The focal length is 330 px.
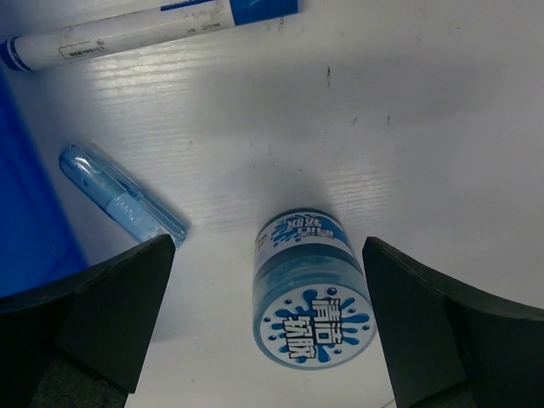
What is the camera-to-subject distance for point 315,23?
0.170 metres

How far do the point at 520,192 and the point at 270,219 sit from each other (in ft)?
0.548

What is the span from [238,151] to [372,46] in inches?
3.67

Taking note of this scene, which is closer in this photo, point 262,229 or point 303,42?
point 303,42

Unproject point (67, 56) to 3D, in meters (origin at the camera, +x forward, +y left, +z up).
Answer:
(0.166, 0.107, 0.073)

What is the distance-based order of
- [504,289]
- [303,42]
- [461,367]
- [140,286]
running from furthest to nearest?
[504,289] > [303,42] > [140,286] > [461,367]

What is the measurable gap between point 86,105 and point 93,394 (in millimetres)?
150

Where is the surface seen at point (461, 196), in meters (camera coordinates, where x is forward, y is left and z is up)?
(0.219, -0.120, 0.003)

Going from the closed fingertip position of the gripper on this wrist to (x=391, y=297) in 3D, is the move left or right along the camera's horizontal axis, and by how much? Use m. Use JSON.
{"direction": "right", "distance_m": 0.044}

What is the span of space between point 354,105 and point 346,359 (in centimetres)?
14.1

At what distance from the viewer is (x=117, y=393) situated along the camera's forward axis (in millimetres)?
102

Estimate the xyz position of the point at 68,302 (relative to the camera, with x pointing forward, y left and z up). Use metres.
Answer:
(0.079, 0.050, -0.024)

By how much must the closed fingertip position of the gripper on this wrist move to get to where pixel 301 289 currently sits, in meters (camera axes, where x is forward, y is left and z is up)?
(0.008, -0.016, -0.022)

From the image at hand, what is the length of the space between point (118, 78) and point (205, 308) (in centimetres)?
16.6

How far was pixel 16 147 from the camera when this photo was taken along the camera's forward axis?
174 millimetres

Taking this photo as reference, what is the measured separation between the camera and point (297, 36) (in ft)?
0.564

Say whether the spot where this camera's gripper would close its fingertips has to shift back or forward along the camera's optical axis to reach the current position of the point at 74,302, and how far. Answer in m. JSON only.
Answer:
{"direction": "back", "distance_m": 0.068}

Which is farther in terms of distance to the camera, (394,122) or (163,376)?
(163,376)

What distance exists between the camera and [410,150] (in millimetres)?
202

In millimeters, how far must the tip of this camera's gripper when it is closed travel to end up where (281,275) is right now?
25

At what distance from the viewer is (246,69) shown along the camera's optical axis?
17.8 cm

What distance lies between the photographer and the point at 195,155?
0.647ft

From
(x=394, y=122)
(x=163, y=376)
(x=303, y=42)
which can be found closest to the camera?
(x=303, y=42)

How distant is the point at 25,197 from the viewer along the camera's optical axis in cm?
17.4

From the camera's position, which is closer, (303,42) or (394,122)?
(303,42)

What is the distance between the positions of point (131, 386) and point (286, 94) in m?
0.152

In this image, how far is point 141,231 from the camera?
0.205m
